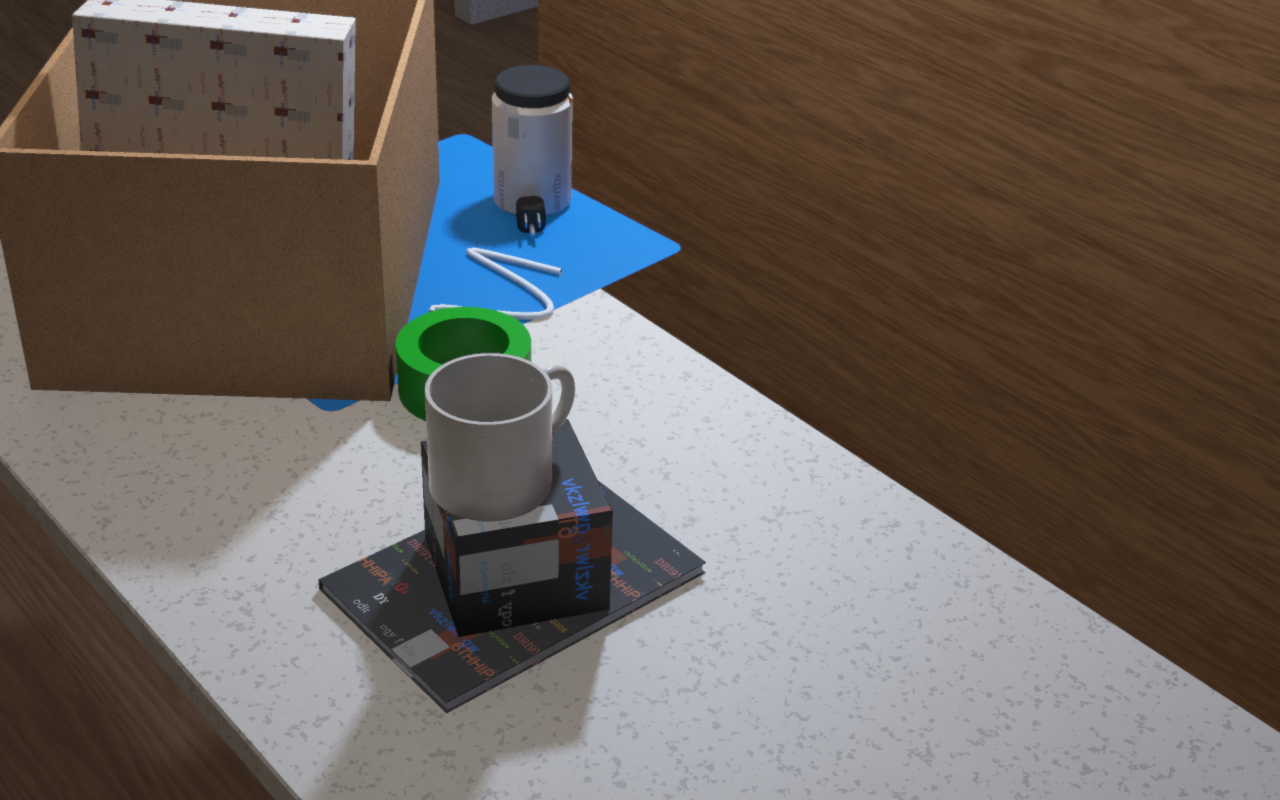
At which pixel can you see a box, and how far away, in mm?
(526, 551), 1155 mm

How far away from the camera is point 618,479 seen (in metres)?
1.35

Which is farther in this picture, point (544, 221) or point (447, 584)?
point (544, 221)

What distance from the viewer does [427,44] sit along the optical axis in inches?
63.46

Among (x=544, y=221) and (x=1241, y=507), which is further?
(x=544, y=221)

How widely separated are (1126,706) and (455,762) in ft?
1.49

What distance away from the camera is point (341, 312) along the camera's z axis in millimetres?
1381

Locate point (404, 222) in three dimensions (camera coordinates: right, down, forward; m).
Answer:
(-0.205, -0.154, 1.484)

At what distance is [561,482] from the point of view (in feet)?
3.88

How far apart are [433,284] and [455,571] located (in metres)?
0.50

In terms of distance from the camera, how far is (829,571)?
1269 mm

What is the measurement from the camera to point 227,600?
1219mm

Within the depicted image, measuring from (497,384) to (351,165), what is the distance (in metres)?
0.24

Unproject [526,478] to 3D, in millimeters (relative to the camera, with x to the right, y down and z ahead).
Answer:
(-76, 52, 1136)

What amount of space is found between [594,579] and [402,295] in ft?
1.34

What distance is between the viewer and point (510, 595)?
1172 mm

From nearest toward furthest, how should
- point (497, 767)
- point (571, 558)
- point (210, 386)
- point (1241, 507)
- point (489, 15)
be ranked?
1. point (497, 767)
2. point (571, 558)
3. point (210, 386)
4. point (1241, 507)
5. point (489, 15)

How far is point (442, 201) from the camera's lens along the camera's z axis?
5.654 ft

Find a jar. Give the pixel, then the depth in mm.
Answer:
(532,137), 1644 mm
